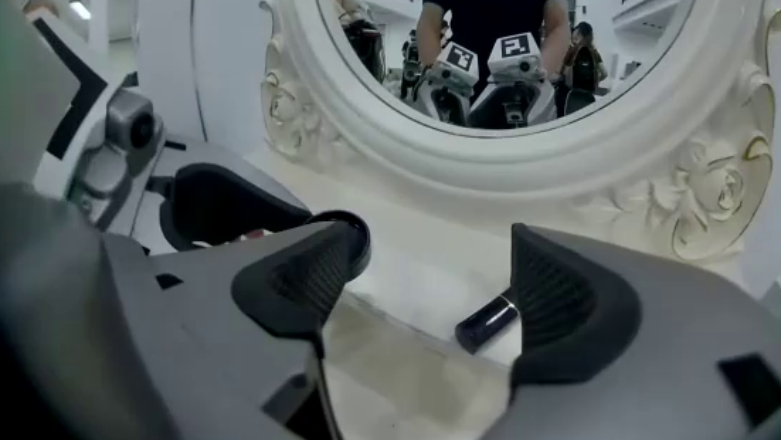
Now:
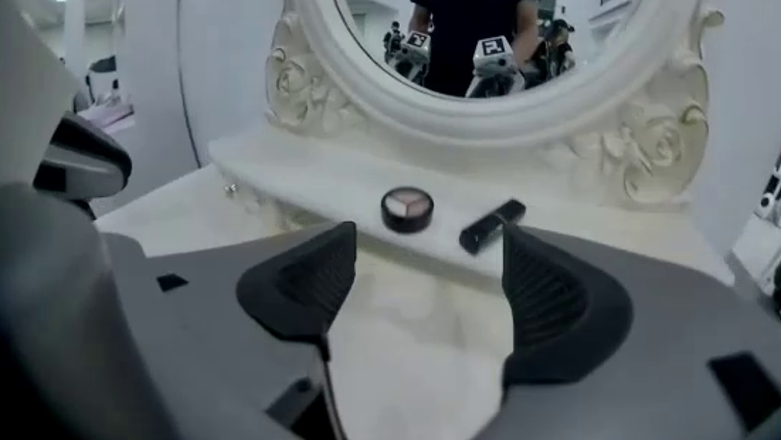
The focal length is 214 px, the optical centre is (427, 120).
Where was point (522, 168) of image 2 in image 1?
[548, 221]
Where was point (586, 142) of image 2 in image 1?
[631, 193]
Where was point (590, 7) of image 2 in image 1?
[612, 6]
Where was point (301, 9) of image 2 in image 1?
[286, 30]
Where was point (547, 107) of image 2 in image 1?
[585, 150]
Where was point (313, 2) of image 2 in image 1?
[297, 22]
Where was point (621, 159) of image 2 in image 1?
[672, 211]
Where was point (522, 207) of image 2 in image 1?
hidden
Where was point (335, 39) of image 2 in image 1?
[320, 63]
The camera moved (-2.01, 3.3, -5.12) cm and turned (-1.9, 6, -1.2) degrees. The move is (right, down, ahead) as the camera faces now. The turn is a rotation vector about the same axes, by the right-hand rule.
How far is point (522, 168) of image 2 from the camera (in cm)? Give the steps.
Match in image 1: (548, 221)
Lens distortion: too large to triangulate
Depth by eye ~ 23.7 cm
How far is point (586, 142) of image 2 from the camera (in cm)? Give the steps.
Match in image 1: (631, 193)
Lens distortion: too large to triangulate
Depth by eye ~ 20.4 cm
